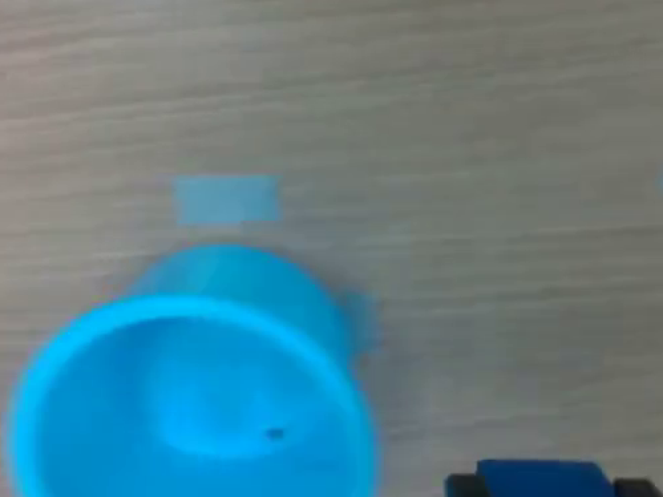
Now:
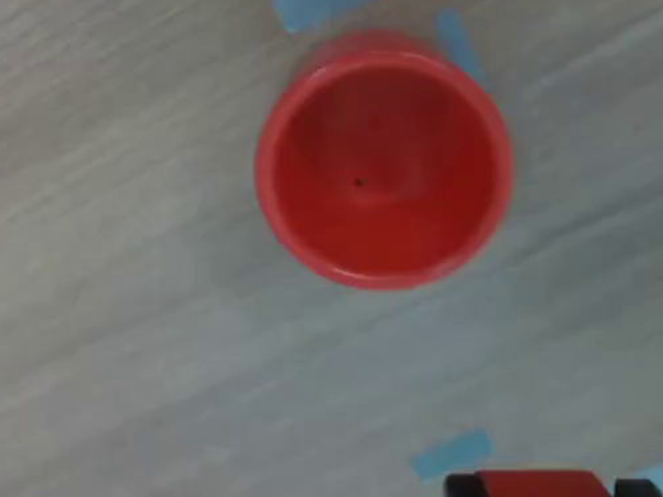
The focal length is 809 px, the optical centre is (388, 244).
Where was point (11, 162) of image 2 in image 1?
out of view
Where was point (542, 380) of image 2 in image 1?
out of view
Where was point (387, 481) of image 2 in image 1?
out of view
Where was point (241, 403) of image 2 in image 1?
out of view
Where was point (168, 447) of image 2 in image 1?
out of view
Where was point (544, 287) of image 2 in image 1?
out of view
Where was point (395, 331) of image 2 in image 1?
out of view
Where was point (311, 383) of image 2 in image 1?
out of view
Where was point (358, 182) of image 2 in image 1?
out of view
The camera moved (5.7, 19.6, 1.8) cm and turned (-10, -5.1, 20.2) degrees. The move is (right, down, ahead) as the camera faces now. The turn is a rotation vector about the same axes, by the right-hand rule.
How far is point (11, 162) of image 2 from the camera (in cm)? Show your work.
Same point in image 1: out of view, so can't triangulate
Depth by eye ≈ 36.2 cm
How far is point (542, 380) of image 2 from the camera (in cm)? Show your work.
Same point in image 1: out of view, so can't triangulate
Depth by eye ≈ 43.9 cm
